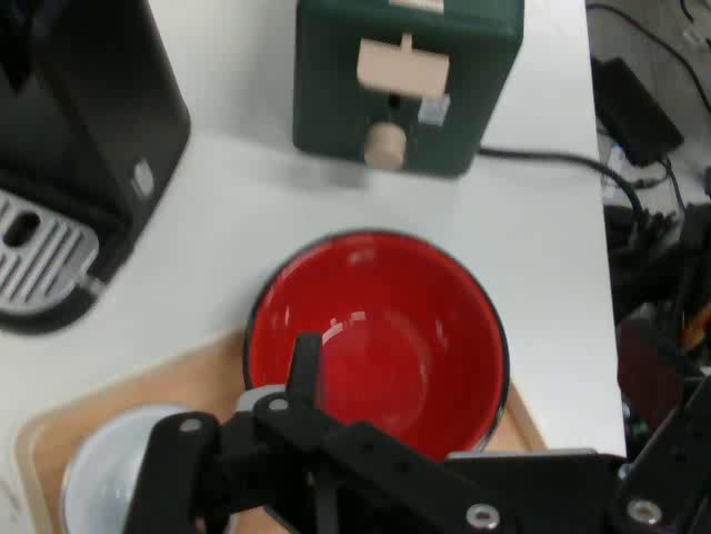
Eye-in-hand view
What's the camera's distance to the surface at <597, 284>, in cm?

48.9 cm

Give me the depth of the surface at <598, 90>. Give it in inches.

47.2 in

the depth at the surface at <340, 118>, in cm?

44.8 cm

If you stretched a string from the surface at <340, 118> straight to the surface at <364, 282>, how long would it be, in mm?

110 mm

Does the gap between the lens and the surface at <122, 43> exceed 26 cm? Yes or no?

yes

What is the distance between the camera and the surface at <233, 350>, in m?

0.439 m

